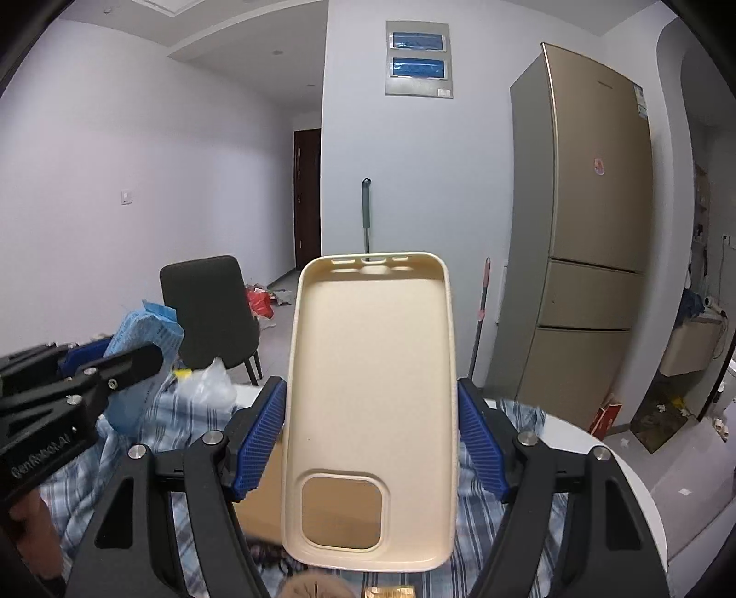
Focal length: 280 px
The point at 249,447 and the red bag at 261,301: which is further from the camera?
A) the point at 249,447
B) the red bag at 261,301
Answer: B) the red bag at 261,301
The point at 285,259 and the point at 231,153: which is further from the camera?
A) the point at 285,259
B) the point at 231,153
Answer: A) the point at 285,259
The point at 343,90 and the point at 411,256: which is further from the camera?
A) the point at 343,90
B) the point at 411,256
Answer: A) the point at 343,90
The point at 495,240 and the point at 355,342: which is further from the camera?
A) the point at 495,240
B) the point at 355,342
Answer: A) the point at 495,240
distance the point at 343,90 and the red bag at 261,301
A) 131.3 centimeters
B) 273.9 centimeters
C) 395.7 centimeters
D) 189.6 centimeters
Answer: D) 189.6 centimeters
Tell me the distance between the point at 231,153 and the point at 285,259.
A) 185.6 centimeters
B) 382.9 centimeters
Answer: A) 185.6 centimeters
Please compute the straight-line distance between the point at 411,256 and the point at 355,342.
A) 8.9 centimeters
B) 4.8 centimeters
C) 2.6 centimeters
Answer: B) 4.8 centimeters
